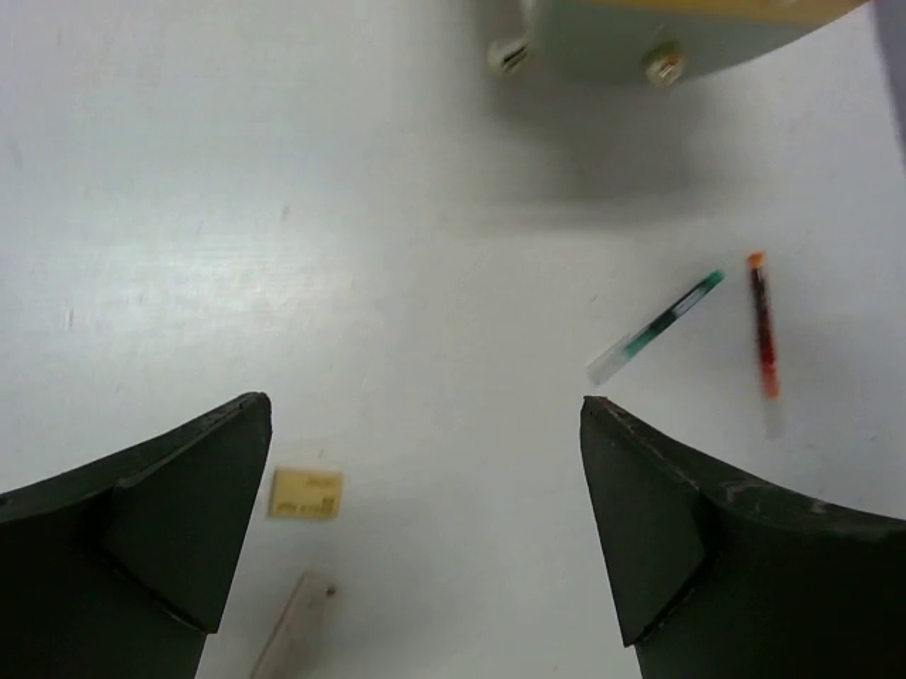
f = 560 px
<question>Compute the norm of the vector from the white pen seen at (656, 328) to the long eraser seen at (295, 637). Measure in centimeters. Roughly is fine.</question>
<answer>29cm</answer>
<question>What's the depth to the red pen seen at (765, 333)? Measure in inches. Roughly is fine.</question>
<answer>Around 17in.</answer>
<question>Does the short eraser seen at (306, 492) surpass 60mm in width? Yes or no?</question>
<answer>no</answer>
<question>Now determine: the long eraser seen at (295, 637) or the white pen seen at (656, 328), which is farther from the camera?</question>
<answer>The white pen sits farther back.</answer>
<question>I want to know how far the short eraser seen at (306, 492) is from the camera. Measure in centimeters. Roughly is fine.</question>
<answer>Roughly 27cm from the viewpoint.</answer>
